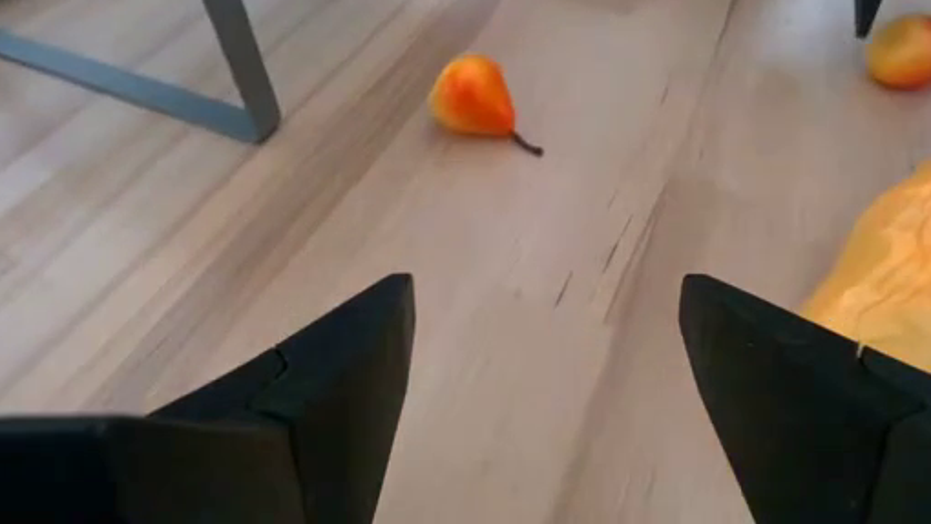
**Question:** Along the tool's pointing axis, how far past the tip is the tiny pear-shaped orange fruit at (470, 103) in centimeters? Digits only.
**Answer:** 13.7

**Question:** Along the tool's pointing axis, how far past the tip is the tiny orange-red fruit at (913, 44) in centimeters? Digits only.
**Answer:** 16.2

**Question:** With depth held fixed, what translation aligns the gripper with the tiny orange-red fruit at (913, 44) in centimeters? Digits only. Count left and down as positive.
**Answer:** -16.6, -3.4

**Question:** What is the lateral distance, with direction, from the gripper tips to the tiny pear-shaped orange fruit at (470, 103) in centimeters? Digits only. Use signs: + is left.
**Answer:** 2.2

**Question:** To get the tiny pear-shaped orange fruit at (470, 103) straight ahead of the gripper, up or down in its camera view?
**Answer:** up

